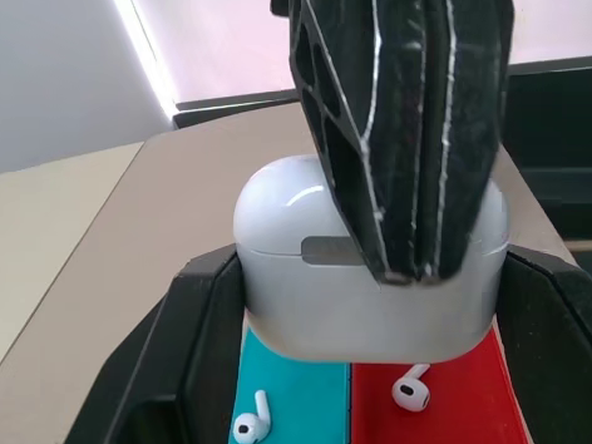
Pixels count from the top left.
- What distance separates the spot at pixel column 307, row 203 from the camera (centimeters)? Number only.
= 8.5
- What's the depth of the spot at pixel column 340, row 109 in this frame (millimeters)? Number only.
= 66
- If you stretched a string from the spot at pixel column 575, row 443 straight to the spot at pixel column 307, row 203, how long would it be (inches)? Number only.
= 2.1
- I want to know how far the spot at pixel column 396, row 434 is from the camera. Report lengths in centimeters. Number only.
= 22.9
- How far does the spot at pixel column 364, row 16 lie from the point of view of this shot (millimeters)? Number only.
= 66
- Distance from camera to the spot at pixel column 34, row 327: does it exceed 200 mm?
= yep
